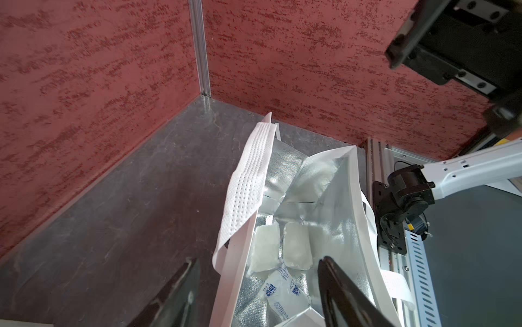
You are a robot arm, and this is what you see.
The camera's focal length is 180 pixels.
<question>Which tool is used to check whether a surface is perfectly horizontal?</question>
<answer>A spirit level</answer>
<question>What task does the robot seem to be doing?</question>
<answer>Packing or unpacking an insulated bag</answer>
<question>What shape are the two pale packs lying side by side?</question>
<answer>They are rectangular with rounded corners.</answer>
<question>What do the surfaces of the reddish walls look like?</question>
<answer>They have a mottled, streaky pattern of lighter and darker red.</answer>
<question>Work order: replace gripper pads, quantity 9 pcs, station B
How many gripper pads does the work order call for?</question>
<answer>9 pcs</answer>
<question>Compute the depth of the ice pack at [296, 243] in camera coordinates. Report lengths in cm. Tell me briefly.</question>
<answer>40.4 centimetres or so.</answer>
<question>Looking at the ice pack at [296, 243], how wide is it in cm? Tell me briefly.</question>
<answer>6.0 centimetres or so.</answer>
